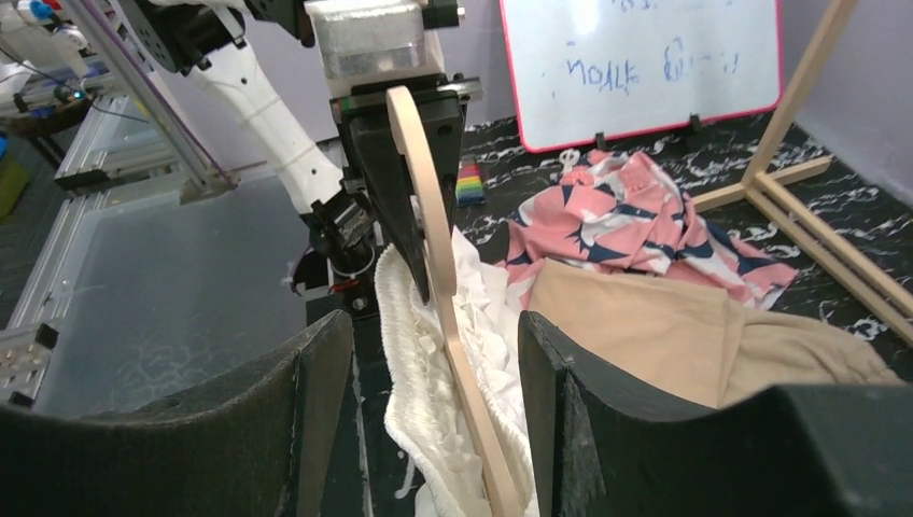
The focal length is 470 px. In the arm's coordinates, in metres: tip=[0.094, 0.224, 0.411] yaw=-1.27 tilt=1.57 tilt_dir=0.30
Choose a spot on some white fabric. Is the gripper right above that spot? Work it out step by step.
White fabric: at (423, 419)
Spot straight below the gripper: (471, 442)
Error right in the image ~ -0.026 m
Error up in the image ~ 0.015 m
Image right, in the arm's axes = (cos(yaw), sin(yaw)) = (cos(-1.27), sin(-1.27)) = (0.296, -0.955)
Image up, in the arm's axes = (-sin(yaw), cos(yaw)) = (0.955, 0.296)
Move = error right * image right + error up * image up = -0.026 * (0.296, -0.955) + 0.015 * (0.955, 0.296) = (0.007, 0.029) m
Target = tip + move = (0.094, 0.224) + (0.007, 0.029) = (0.101, 0.253) m
Length of the move = sqrt(0.007**2 + 0.029**2) = 0.030 m
Lined up (within 0.02 m)? 0.030 >= 0.02, so no
